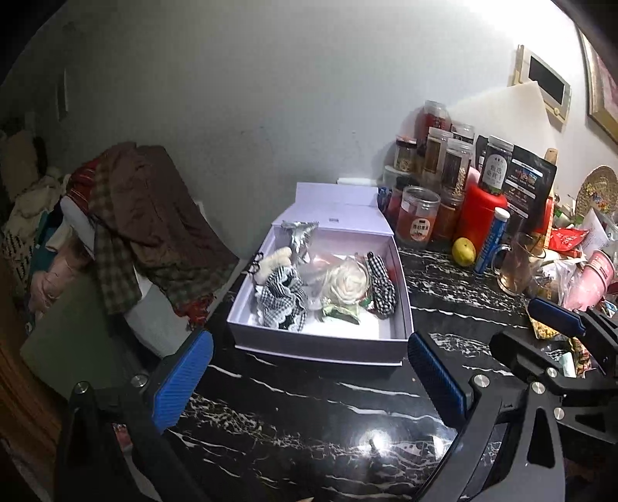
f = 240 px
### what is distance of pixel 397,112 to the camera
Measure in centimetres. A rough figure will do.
51 centimetres

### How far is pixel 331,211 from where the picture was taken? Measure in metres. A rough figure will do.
0.52 metres

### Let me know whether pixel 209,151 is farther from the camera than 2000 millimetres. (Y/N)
N

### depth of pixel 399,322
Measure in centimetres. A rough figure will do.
30 centimetres

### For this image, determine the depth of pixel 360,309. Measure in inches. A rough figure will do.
14 inches

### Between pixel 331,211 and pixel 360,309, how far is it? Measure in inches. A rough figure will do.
10 inches

